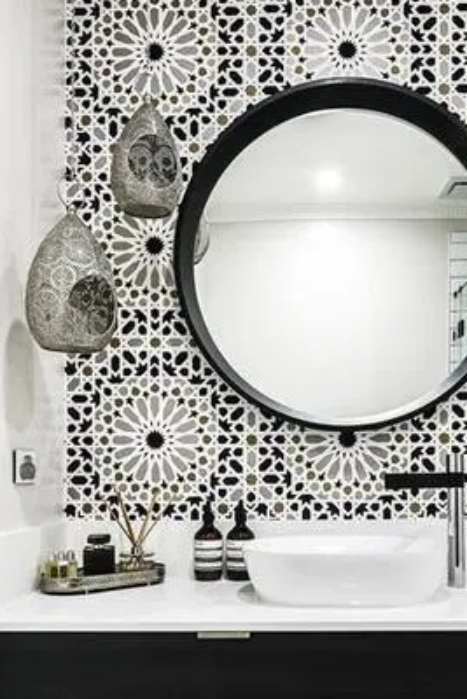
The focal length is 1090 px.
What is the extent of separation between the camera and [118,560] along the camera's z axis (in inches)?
110

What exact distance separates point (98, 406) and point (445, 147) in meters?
1.15

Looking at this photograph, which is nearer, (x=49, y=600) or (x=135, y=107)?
(x=49, y=600)

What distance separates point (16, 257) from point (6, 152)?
0.78ft

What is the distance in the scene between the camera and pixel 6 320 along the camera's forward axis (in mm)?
2488

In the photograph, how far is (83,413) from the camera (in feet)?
9.59

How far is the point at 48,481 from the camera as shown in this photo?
2.76 m

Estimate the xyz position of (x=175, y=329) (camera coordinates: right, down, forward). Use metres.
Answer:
(-0.15, -0.05, 2.92)

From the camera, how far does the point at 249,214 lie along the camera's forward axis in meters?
2.93

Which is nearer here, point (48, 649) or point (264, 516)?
point (48, 649)

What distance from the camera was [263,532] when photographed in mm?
2804

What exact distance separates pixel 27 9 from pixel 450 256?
3.96 ft

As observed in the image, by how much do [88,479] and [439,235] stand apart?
1.13 metres

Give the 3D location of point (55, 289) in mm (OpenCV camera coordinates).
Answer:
(-398, -134, 2506)

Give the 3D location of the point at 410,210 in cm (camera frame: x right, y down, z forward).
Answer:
(47, -37, 290)

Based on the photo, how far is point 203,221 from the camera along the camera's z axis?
2935 millimetres

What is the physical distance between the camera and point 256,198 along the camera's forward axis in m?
2.94

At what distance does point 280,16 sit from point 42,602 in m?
1.64

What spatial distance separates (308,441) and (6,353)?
830mm

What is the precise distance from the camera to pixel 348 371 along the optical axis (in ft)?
9.38
